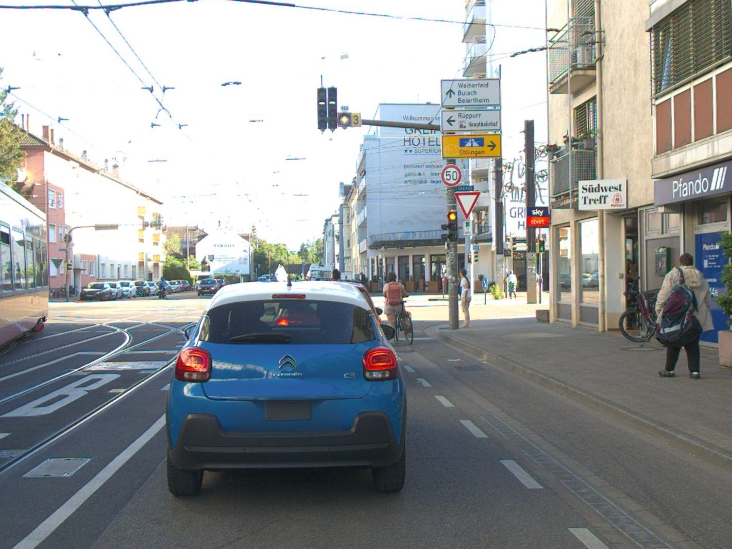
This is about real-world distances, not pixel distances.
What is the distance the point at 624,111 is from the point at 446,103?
6.57 metres

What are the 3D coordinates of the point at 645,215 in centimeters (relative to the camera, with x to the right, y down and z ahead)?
(568, -114, 1679)

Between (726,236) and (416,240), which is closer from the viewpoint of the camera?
(726,236)

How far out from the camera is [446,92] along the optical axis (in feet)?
76.2

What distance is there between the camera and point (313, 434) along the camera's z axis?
543 centimetres

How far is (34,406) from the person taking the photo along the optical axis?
32.8ft

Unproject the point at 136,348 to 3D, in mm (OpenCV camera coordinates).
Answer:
(-4972, 1530, 18076)

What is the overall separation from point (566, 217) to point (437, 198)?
52.9 m

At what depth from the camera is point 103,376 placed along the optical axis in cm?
1307

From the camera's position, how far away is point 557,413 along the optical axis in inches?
366

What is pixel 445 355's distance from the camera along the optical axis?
663 inches

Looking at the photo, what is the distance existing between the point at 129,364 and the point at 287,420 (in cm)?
1011

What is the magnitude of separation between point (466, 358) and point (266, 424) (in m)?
10.9

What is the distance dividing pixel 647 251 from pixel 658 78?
3.62 metres

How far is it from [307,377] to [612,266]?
1456 cm

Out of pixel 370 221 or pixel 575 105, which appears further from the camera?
pixel 370 221

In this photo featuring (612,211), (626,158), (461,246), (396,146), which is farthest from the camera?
(396,146)

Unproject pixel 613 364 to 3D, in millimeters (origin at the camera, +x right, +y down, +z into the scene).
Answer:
(3790, 1319, 12671)

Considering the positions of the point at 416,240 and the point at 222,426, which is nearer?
the point at 222,426

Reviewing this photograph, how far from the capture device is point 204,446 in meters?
5.45

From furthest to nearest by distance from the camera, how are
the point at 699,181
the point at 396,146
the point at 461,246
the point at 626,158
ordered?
the point at 396,146
the point at 461,246
the point at 626,158
the point at 699,181

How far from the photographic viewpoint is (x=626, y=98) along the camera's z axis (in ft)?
57.6

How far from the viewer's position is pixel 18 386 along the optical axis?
39.7 feet
